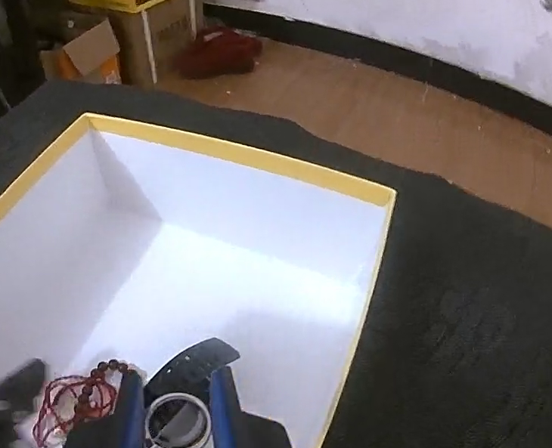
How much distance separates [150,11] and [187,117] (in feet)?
2.880

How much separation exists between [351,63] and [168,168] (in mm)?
1386

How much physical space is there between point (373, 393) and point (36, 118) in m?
0.486

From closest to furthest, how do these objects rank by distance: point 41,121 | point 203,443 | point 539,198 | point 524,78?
point 203,443 → point 41,121 → point 539,198 → point 524,78

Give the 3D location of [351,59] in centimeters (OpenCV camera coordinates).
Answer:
(28.8, -58.9, 158.3)

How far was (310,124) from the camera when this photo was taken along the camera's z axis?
1.293 meters

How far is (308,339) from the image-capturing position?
0.332 meters

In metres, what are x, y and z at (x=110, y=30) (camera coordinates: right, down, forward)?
(-0.426, -0.544, 1.137)

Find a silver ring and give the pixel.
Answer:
[175, 421]

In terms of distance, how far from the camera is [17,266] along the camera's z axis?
29.4cm

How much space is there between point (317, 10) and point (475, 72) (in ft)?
1.900

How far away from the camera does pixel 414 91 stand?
1480 mm

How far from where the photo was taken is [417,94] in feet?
4.812

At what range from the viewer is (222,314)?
1.120 ft

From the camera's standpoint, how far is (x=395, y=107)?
4.572ft

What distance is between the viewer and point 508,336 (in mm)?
352

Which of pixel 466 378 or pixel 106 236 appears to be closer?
pixel 466 378
